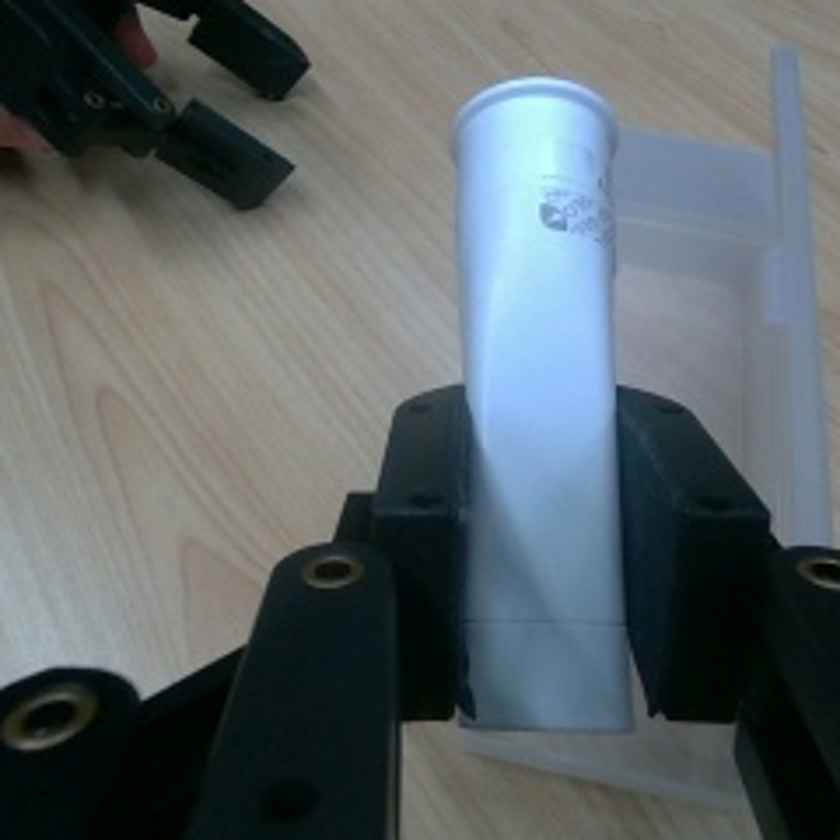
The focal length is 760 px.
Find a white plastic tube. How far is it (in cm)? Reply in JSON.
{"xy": [537, 127], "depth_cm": 12.4}
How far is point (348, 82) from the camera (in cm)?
31.7
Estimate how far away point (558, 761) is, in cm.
17.8
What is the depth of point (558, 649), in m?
0.089
